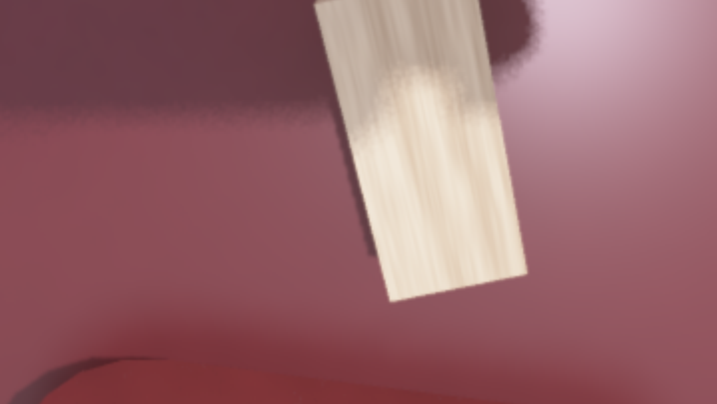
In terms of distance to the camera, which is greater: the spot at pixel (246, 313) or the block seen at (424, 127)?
the spot at pixel (246, 313)

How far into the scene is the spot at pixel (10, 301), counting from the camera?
about 24.5 cm

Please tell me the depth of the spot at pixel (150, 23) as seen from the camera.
about 21.4 cm

